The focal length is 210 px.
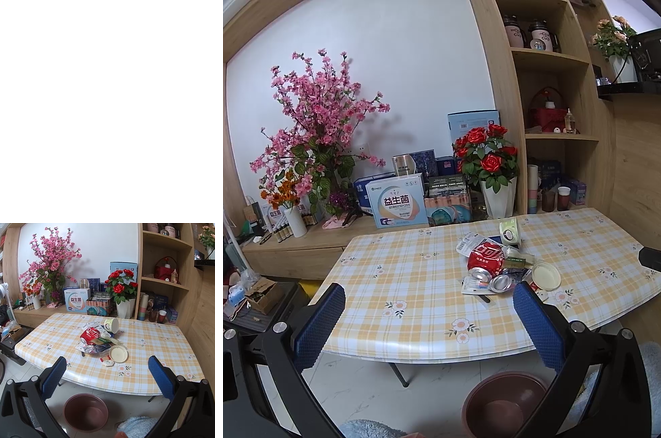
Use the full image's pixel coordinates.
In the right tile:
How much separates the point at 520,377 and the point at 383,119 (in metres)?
1.344

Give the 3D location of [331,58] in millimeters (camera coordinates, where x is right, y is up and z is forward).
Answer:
(-654, 1014, 855)

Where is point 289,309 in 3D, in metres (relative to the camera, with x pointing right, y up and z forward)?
(-0.794, -0.477, 0.791)

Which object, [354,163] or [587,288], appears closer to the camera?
[587,288]

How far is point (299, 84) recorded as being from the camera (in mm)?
703

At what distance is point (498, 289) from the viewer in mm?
455

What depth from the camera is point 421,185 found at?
3.056 feet

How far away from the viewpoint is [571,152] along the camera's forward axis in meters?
0.983

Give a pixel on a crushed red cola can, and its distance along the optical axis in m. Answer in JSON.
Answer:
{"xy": [485, 257], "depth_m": 0.541}

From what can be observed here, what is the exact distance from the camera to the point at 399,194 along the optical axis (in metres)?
0.953

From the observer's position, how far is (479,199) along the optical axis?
44.71 inches

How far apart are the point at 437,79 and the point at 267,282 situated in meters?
1.463

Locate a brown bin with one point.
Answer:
(502, 402)

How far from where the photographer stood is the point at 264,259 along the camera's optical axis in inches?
41.44

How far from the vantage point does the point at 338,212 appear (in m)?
1.158

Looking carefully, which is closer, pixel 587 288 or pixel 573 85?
pixel 587 288

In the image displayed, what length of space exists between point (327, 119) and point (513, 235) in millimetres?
945

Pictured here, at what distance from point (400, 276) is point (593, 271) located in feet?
1.976

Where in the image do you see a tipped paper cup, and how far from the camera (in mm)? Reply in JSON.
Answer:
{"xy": [509, 231], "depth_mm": 576}

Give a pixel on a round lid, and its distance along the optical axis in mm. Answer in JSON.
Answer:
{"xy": [545, 275], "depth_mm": 511}

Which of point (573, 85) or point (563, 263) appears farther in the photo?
point (573, 85)
